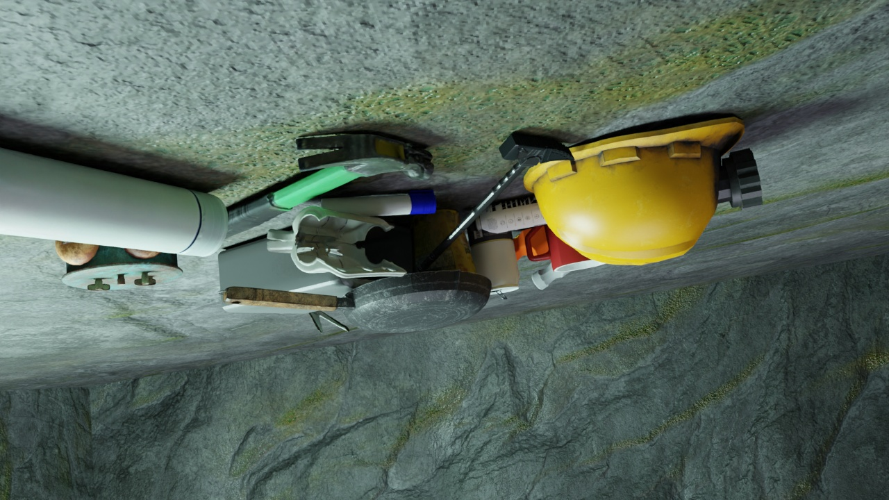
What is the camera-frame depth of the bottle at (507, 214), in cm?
87.4
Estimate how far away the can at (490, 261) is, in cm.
92.1
